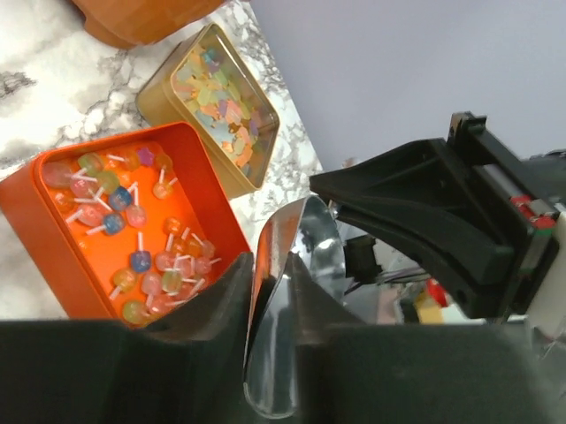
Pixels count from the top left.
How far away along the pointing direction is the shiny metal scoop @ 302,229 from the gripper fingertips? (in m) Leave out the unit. 0.018
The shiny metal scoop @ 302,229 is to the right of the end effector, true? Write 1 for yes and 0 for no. 1
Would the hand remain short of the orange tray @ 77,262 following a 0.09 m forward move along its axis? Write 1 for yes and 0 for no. 0
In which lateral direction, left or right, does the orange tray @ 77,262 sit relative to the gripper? left
